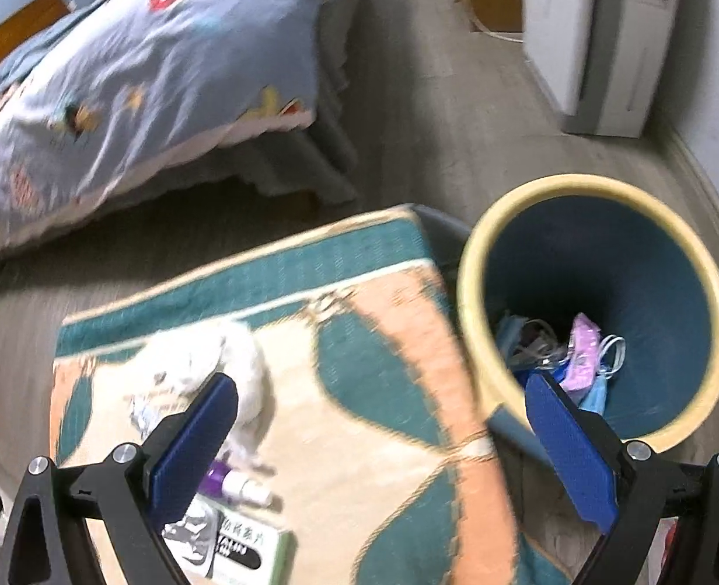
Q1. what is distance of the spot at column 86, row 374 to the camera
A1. Roughly 13.6 inches

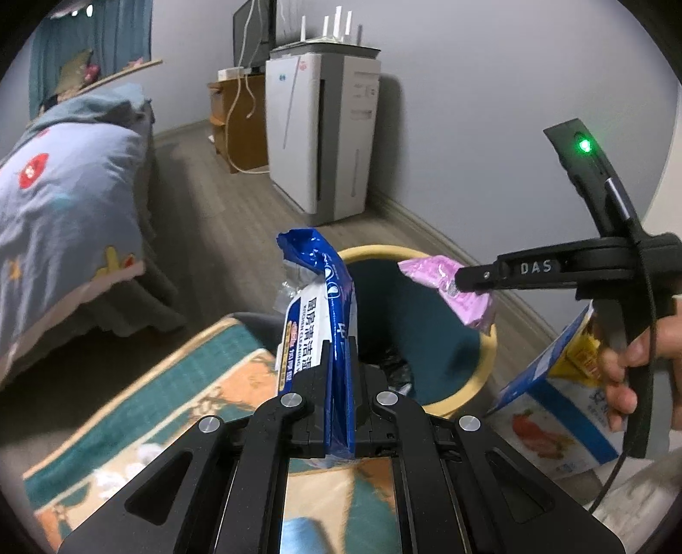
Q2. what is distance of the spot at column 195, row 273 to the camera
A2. Roughly 27.3 inches

